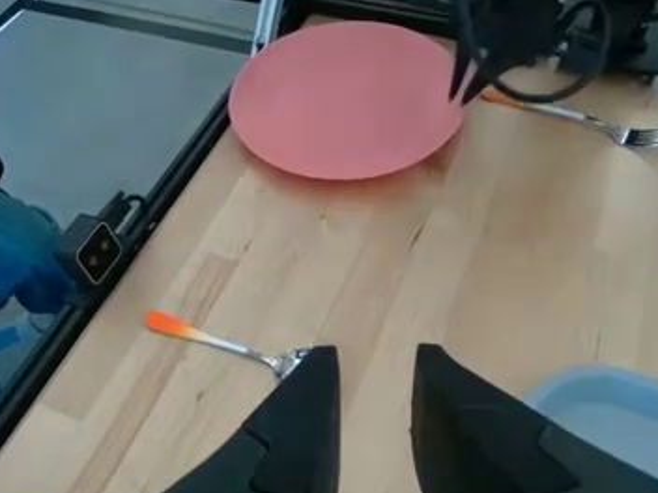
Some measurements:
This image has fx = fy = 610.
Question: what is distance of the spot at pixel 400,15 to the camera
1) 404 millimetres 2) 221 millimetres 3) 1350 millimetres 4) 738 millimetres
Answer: 4)

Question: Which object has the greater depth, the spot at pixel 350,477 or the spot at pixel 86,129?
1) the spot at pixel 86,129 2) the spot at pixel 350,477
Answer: 1)

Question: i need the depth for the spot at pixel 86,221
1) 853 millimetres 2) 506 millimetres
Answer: 2)

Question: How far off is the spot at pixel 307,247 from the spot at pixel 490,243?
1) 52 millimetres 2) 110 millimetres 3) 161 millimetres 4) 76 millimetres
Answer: 3)

